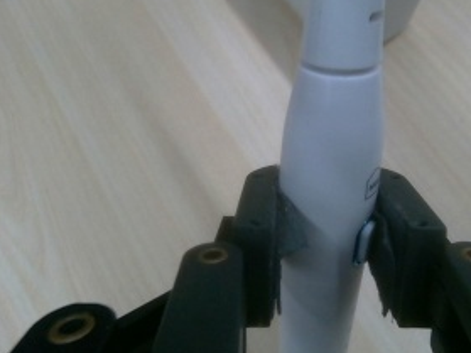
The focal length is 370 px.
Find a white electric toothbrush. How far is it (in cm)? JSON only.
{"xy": [331, 149], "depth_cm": 8.0}
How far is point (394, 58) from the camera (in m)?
0.250
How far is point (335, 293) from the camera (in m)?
0.101
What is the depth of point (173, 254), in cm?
20.7
